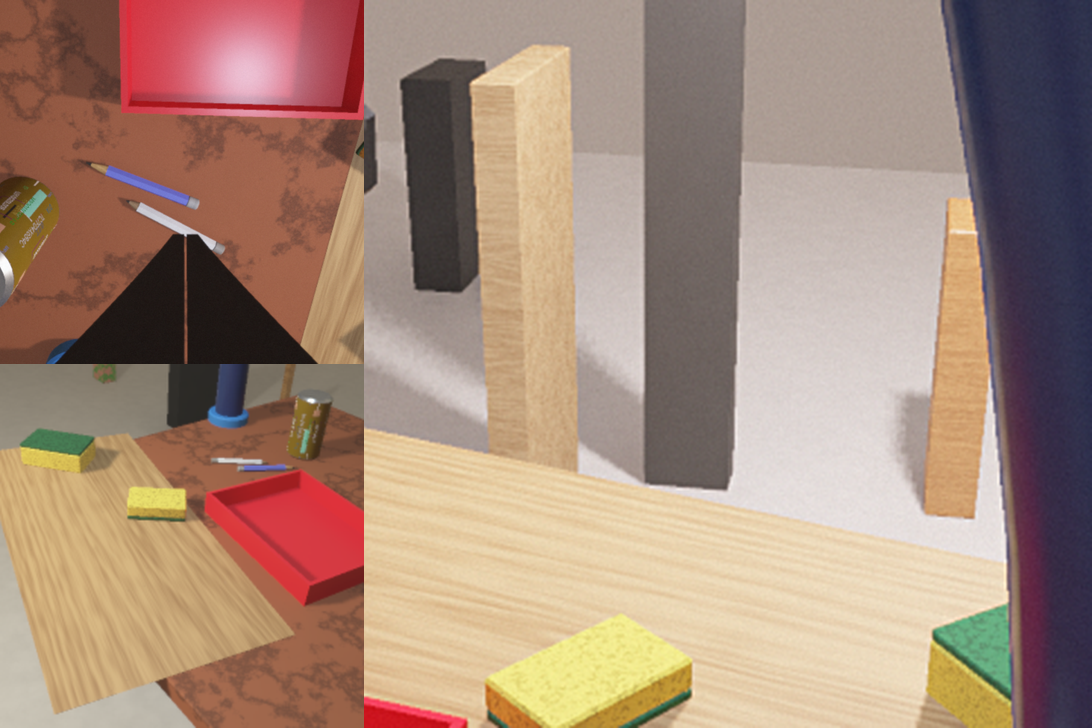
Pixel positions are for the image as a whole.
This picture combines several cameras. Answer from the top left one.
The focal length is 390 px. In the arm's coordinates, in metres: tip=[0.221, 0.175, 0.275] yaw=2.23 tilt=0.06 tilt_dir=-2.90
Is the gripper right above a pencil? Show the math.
Pencil: at (146, 185)
Going straight down, the gripper lands at: (178, 122)
Offset right in the picture ≈ -0.030 m
Offset up in the picture ≈ -0.057 m
Picture right, in the arm's axes = (cos(yaw), sin(yaw)) = (cos(2.23), sin(2.23)) = (-0.612, 0.790)
Picture up, in the arm's axes = (-sin(yaw), cos(yaw)) = (-0.790, -0.612)
Move = offset right × picture right + offset up × picture up = -0.030 × (-0.612, 0.790) + (-0.057) × (-0.790, -0.612) = (0.063, 0.011) m
Target = tip + move = (0.221, 0.175) + (0.063, 0.011) = (0.284, 0.186) m
Distance to move = √(0.063² + 0.011²) = 0.064 m
Lined up (within 0.02 m)? 0.064 ≥ 0.02, so no
